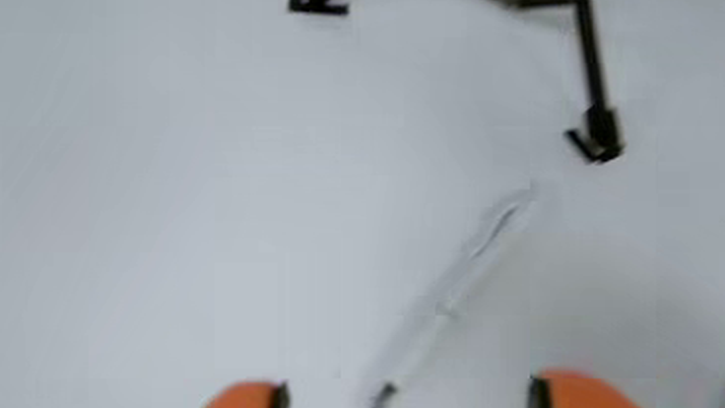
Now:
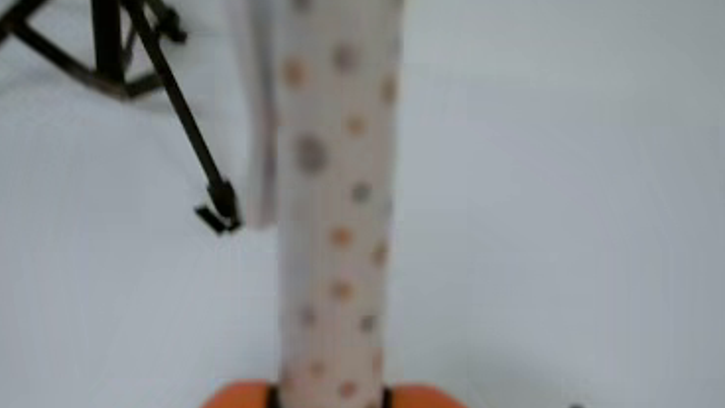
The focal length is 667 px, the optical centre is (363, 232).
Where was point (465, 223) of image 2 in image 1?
out of view
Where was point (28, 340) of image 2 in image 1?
[409, 240]
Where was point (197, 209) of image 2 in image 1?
[566, 132]
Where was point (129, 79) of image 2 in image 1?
out of view
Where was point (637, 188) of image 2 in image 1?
out of view
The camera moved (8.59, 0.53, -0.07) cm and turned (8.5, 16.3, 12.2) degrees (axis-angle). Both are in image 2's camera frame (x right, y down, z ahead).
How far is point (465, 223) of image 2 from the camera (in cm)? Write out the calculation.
Match in image 1: out of view, so can't triangulate
Estimated depth: about 39.8 cm
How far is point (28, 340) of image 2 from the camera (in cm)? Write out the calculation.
Match in image 1: (409, 240)
Lens distortion: small
With the camera's turn undone = (409, 240) rotated by (-8.5, -16.3, -12.2) degrees = (229, 351)
Parallax in x = 229 - 28 = 201 px
Pixels from centre = 229 - 363 = -134 px
Depth = (focal length * move right - pixels from centre * move ahead) / parallax = (667 * 8.59 - (-134) * (-0.07)) / 201 = (5729.53 - 9.38) / 201 = 5720.15 / 201 = 28.5 cm
